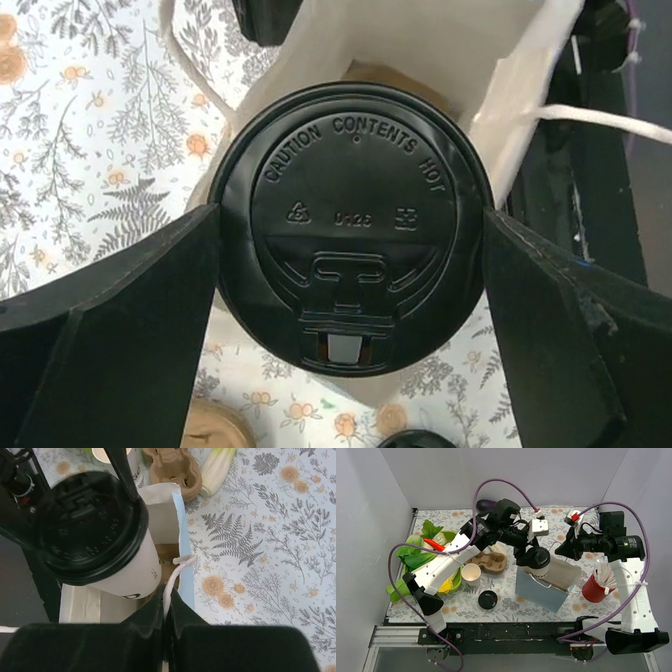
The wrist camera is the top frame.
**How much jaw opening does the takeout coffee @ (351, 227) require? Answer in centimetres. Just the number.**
7.3

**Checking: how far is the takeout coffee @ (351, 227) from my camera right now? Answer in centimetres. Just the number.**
14.3

